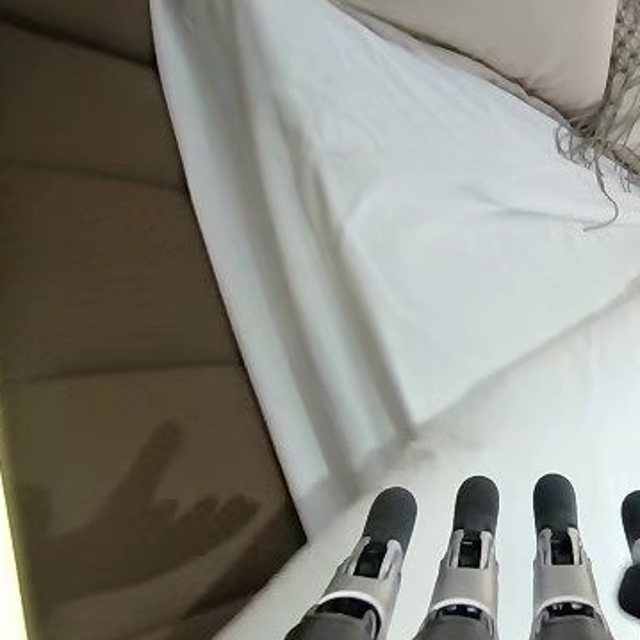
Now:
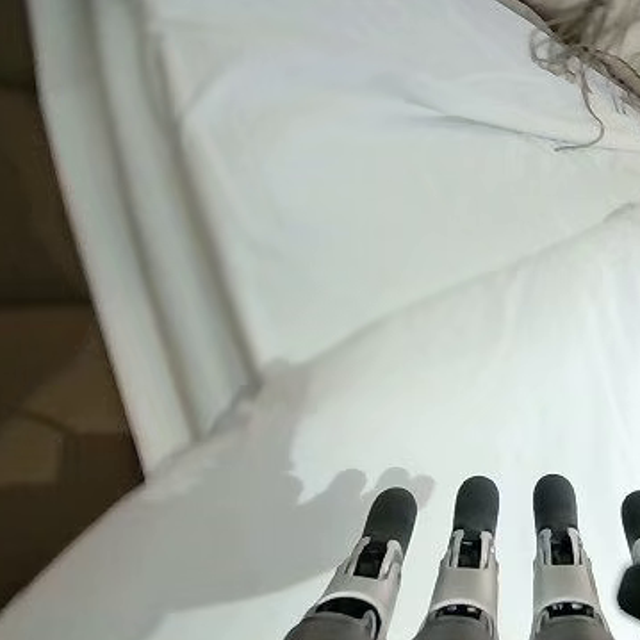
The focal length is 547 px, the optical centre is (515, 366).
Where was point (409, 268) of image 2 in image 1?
[500, 337]
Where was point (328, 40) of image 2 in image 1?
[423, 154]
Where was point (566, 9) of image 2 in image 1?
[583, 109]
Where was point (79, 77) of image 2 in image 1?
[236, 186]
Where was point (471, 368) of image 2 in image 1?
[577, 418]
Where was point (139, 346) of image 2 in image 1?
[300, 402]
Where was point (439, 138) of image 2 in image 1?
[505, 228]
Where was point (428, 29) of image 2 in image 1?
[486, 136]
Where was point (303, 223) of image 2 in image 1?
[428, 305]
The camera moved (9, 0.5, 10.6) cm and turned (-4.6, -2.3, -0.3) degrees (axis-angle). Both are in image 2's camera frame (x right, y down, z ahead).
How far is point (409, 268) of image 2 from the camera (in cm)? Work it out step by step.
Same point in image 1: (500, 337)
Lens distortion: small
Without the rotation = (500, 337) rotated by (4.6, 2.3, 0.3) degrees = (522, 293)
Parallax in x = 522 - 409 = 113 px
Pixels from centre = 522 - 515 = 7 px
Depth = (focal length · move right - pixels from centre · move ahead) / parallax = (547 · 9 - 7 · 10.6) / 113 = (4923 - 74.2) / 113 = 4848.8 / 113 = 42.9 cm
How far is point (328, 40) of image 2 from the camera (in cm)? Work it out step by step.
Same point in image 1: (423, 154)
Lens distortion: small
Without the rotation = (423, 154) rotated by (4.6, 2.3, 0.3) degrees = (444, 103)
Parallax in x = 444 - 328 = 116 px
Pixels from centre = 444 - 515 = -71 px
Depth = (focal length · move right - pixels from centre · move ahead) / parallax = (547 · 9 - (-71) · 10.6) / 116 = (4923 - (-752.6)) / 116 = 5675.6 / 116 = 48.9 cm
